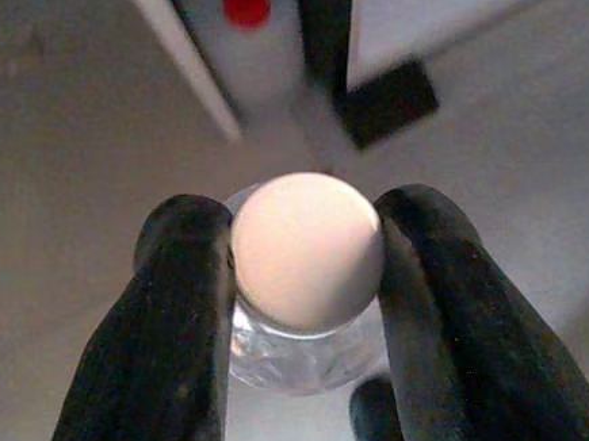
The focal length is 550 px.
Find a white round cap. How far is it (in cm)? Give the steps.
Position in the image: (306, 241)
Edge pixels: (307, 173), (307, 333)
Span in the image = 333 - 173 = 160 px
Physical span ≈ 2.7 cm
Distance from the camera = focal length · physical span / span in the image = 550 · 2.7 / 160 = 9.3 cm
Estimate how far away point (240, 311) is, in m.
0.11
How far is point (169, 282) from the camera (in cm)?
7.0
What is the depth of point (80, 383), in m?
0.06
